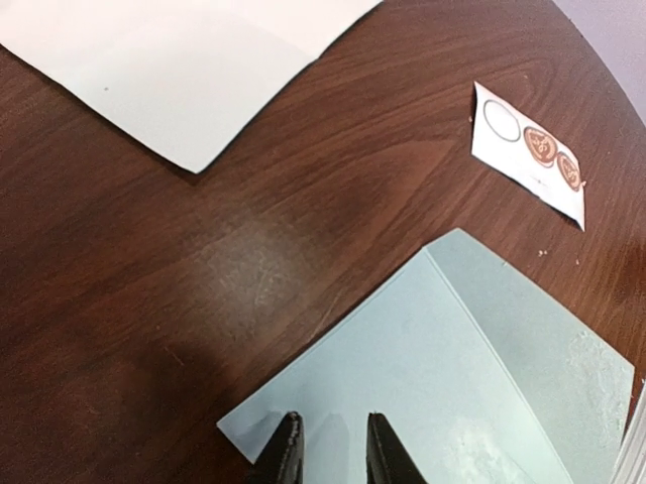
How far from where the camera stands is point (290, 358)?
0.385ft

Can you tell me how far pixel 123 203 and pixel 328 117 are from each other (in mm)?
96

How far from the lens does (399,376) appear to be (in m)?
0.127

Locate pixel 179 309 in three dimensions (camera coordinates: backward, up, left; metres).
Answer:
(-0.109, -0.020, 0.053)

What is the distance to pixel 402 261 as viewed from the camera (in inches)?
5.59

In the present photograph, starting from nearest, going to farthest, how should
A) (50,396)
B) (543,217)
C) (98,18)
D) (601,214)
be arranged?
(50,396), (98,18), (543,217), (601,214)

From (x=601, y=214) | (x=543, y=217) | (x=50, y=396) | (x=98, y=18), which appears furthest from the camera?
(x=601, y=214)

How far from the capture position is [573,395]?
5.34 inches

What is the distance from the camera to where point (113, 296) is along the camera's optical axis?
10.2 cm

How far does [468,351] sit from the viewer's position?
0.140 meters

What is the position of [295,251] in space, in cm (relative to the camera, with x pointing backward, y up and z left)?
(-12.8, 0.0, 1.4)

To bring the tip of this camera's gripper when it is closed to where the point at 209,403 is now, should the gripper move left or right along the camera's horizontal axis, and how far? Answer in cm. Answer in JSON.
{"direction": "left", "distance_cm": 4.3}

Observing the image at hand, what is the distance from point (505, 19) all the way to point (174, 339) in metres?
0.378

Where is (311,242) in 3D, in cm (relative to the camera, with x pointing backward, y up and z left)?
(-13.1, 0.4, 0.8)

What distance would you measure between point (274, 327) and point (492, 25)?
12.14 inches

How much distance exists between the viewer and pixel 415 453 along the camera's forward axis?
12.1 centimetres

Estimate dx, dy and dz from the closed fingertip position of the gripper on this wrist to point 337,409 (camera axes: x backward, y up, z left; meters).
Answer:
(-0.024, -0.005, -0.001)

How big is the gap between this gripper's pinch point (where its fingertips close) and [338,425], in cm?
2.5

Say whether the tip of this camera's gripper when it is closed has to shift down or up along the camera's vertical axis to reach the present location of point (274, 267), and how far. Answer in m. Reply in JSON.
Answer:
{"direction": "up", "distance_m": 0.047}

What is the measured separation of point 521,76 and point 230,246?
26.3cm

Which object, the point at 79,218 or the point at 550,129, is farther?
the point at 550,129

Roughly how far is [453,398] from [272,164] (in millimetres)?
126

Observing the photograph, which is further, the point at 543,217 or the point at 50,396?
the point at 543,217

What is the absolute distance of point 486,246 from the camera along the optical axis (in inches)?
6.30

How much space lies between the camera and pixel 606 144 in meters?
0.260

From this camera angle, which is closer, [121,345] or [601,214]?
[121,345]

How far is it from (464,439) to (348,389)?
0.063 metres
